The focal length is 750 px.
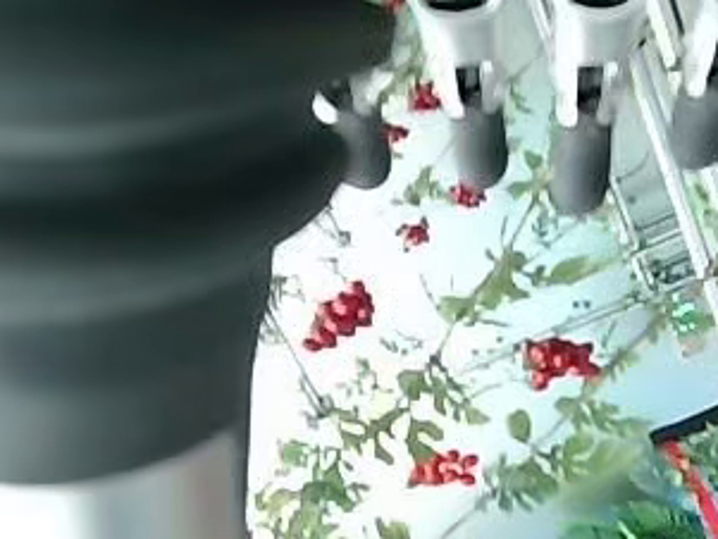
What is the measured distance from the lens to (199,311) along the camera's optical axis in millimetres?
76

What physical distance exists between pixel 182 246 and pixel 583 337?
3.574 ft

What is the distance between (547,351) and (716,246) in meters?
0.319

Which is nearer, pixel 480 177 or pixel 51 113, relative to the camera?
pixel 51 113

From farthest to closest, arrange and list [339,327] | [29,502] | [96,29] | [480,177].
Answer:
[339,327], [480,177], [29,502], [96,29]

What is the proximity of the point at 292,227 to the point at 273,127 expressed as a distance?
0.43 inches

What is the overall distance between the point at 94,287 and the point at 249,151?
0.017m

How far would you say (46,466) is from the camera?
0.079m

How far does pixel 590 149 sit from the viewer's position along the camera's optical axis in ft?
0.583

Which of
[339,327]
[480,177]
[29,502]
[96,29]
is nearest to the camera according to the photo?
[96,29]

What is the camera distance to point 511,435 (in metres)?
1.108

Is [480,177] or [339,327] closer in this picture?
[480,177]

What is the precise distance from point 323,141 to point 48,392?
0.113 feet

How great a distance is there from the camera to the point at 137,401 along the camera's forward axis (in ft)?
0.253

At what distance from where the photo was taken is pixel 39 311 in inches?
2.69

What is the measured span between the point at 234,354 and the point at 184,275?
0.047ft

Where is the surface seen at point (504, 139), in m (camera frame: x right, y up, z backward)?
(0.037, 0.033, -0.193)

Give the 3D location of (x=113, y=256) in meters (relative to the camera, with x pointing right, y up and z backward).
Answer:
(-0.020, 0.001, -0.067)

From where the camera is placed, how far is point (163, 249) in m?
0.069

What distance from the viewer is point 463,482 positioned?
111.0 cm

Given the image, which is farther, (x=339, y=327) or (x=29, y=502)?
(x=339, y=327)

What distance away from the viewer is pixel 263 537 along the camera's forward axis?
1.102 meters

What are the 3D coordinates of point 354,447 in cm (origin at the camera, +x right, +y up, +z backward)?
(-0.8, -26.3, -111.2)
